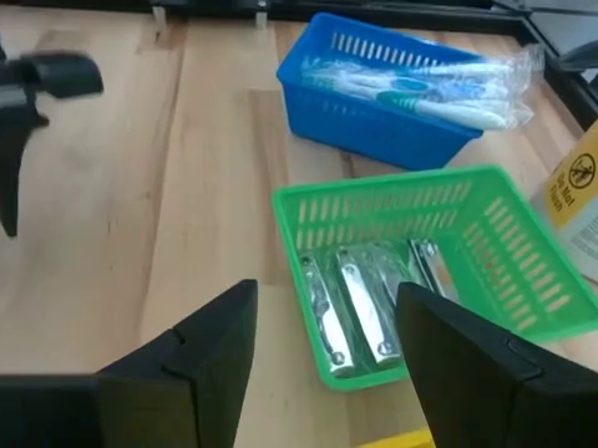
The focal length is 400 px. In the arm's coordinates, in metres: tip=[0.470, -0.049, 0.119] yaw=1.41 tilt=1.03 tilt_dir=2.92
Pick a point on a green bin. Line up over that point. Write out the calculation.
Green bin: pixel (425, 269)
Spot straight below the gripper: (293, 413)
Offset right in the picture ≈ 0.084 m
Offset up in the picture ≈ 0.087 m
Picture right, in the arm's axes = (cos(yaw), sin(yaw)) = (cos(1.41), sin(1.41)) = (0.160, 0.987)
Picture up, in the arm's axes = (-sin(yaw), cos(yaw)) = (-0.987, 0.160)
Move = offset right × picture right + offset up × picture up = 0.084 × (0.160, 0.987) + 0.087 × (-0.987, 0.160) = (-0.072, 0.097) m
New position = tip + move = (0.470, -0.049) + (-0.072, 0.097) = (0.398, 0.048) m
Distance to move = √((-0.072)² + 0.097²) = 0.121 m
Lined up already (within 0.02 m)? 0.121 ≥ 0.02, so no
